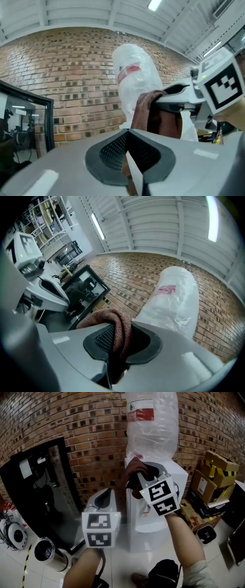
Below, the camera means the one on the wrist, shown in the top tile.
How much farther from the camera is the surface at 177,68 than the surface at 88,133 (centimeters)?
85.8 cm
How much farther from the camera is the cloth at 151,114 than the surface at 194,94 (centimeters)?
7.2 cm
How much farther from the camera is the surface at 89,76 than the surface at 108,159 (centimeters)?
58.2 cm
How much farther from the camera is the surface at 191,122 than the surface at 179,123 (centimeters)?
11.3 cm
Tell me how far it is between the cloth at 151,114 and the surface at 88,133. Report lengths in centimeters.
49.9 cm
Please determine how far apart the surface at 108,159 and the surface at 179,123 are. Report lengths in centimeters.
17.2 cm
How far apart, point to point, are the surface at 191,122 and the surface at 177,68 (centimeters)?
162.1 cm
